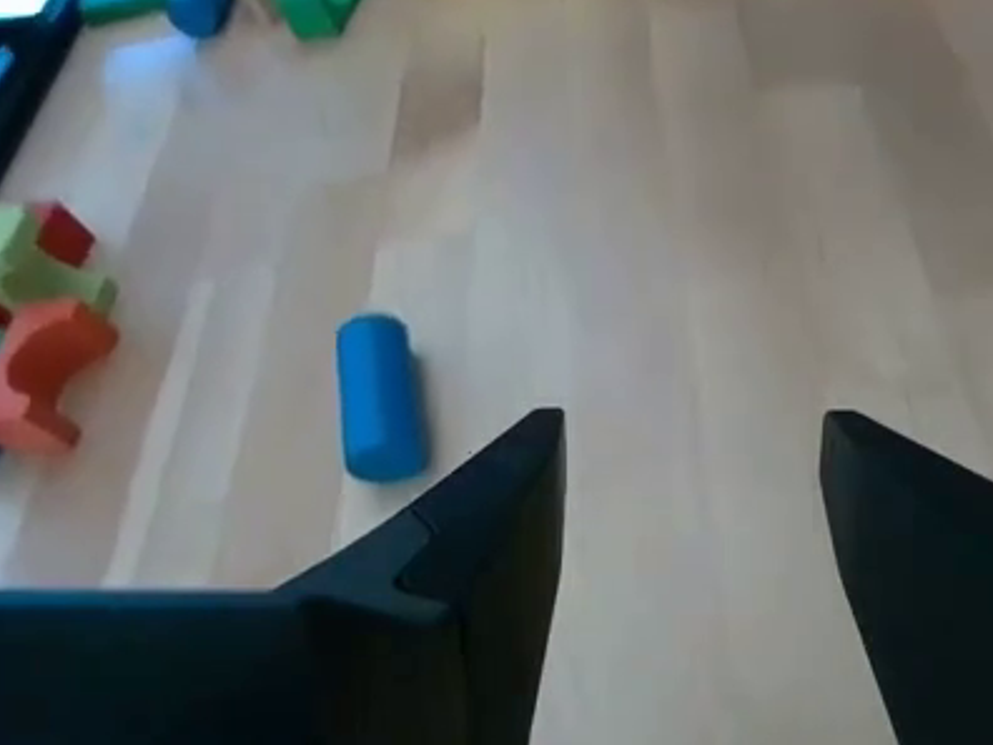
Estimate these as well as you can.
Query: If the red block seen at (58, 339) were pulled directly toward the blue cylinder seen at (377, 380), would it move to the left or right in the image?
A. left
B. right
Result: B
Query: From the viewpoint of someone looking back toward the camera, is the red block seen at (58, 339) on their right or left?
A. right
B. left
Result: A
